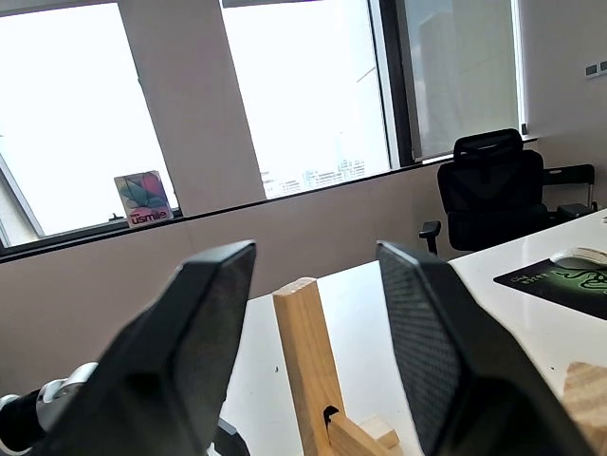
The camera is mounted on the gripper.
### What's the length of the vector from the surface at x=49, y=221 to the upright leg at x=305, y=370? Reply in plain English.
Straight-line distance, the surface at x=49, y=221 to the upright leg at x=305, y=370: 2.178 m.

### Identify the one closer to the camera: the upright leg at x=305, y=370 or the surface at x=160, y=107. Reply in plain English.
In this photo, of the upright leg at x=305, y=370 and the surface at x=160, y=107, the one closer to the camera is the upright leg at x=305, y=370.

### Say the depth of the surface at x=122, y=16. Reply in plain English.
From where the picture was taken, the surface at x=122, y=16 is about 1.471 m away.

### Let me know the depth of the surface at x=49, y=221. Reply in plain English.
Along the camera's viewing axis, the surface at x=49, y=221 is 1.721 m out.

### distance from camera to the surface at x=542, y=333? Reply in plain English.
The photo places the surface at x=542, y=333 at a depth of 0.472 m.

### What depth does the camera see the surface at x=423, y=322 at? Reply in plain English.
The z-distance from the camera to the surface at x=423, y=322 is 0.071 m.

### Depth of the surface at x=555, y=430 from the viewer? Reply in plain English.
Relative to the camera, the surface at x=555, y=430 sits at a depth of 0.045 m.

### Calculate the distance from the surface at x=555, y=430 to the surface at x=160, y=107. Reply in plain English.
The direct distance between the surface at x=555, y=430 and the surface at x=160, y=107 works out to 1.918 m.

